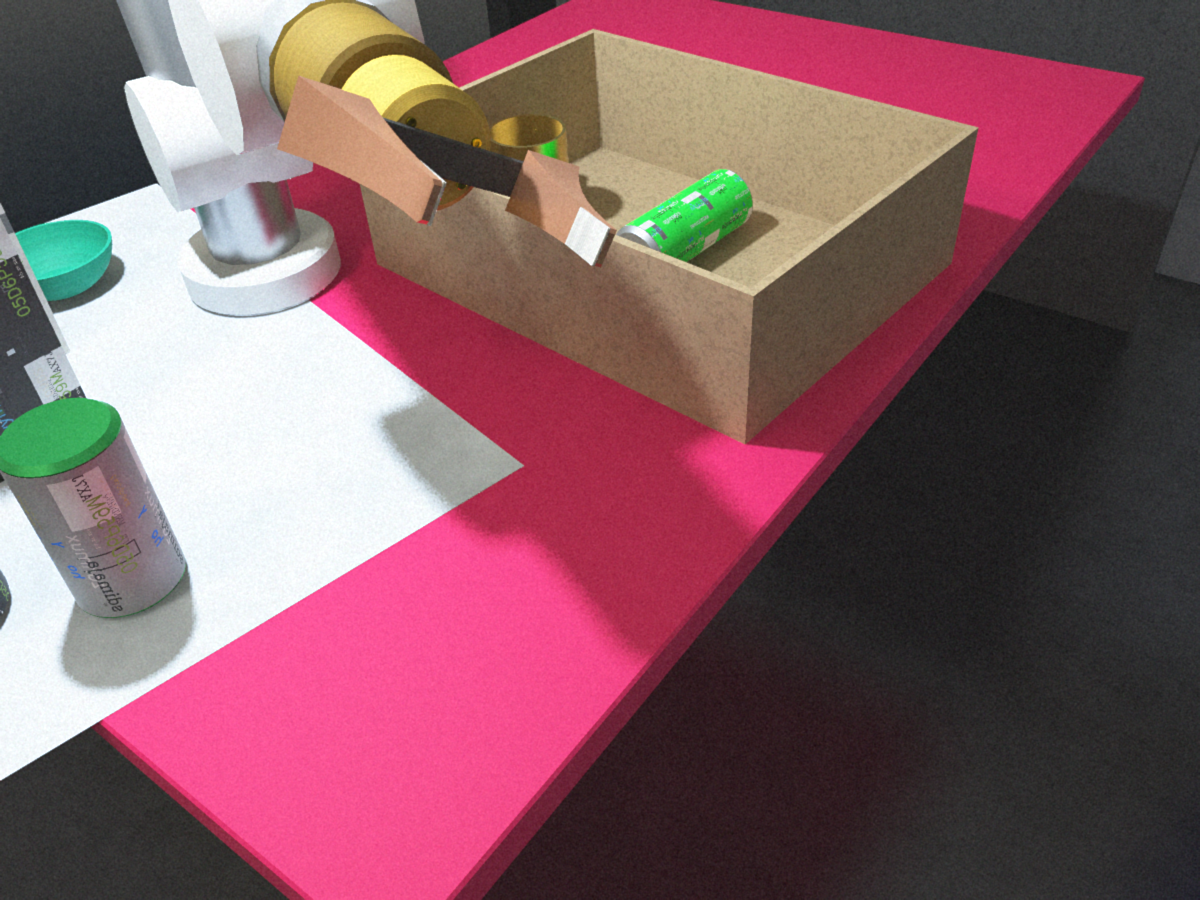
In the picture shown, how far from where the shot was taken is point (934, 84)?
1156mm

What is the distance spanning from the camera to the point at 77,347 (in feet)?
2.75

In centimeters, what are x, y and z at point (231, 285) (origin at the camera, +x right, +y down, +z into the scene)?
(-30.2, -13.5, 83.7)

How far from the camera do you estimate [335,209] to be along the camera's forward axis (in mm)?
999

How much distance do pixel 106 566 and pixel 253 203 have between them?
360 millimetres

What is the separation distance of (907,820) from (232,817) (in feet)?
2.96

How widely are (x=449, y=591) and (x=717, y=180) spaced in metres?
0.46

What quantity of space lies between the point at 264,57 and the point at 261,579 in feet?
1.00

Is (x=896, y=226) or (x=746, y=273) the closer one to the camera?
(x=896, y=226)

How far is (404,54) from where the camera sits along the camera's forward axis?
1.587 feet

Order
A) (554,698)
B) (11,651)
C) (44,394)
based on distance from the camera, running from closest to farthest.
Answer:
(554,698) < (11,651) < (44,394)

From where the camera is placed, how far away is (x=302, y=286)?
86.0 centimetres

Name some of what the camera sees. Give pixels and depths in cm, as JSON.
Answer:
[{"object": "bowl", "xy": [65, 254], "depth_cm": 93.2}]

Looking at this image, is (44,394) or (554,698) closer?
(554,698)

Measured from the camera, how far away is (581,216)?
44.1cm

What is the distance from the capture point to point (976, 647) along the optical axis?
137.0 centimetres

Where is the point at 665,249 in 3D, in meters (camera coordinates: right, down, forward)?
(0.053, -0.163, 0.830)

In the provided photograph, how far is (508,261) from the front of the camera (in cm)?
77.9
